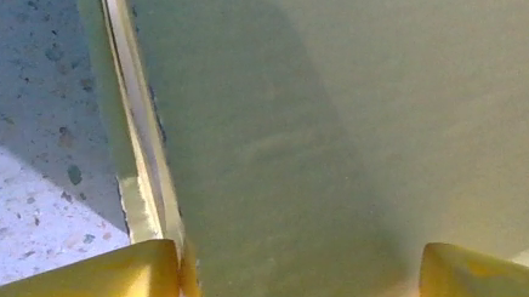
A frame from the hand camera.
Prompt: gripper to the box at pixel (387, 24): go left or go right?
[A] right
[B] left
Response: [A]

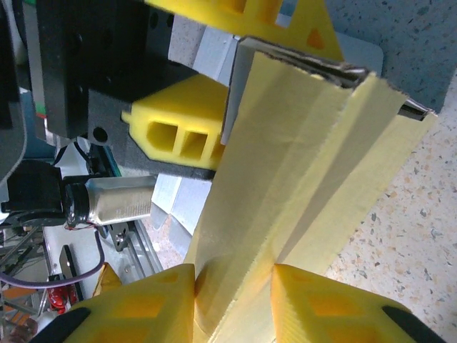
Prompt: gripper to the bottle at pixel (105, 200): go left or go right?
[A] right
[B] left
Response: [B]

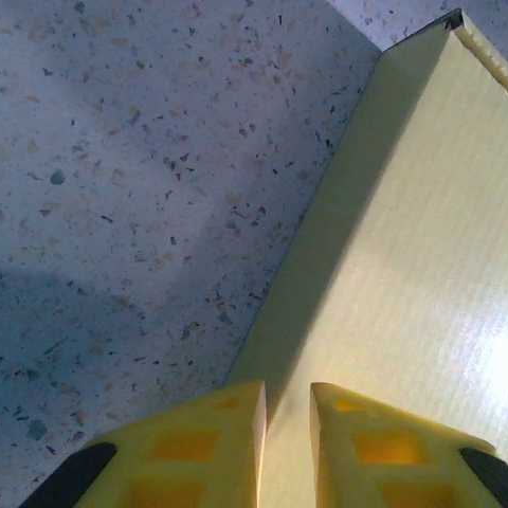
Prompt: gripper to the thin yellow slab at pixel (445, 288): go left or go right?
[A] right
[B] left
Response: [A]

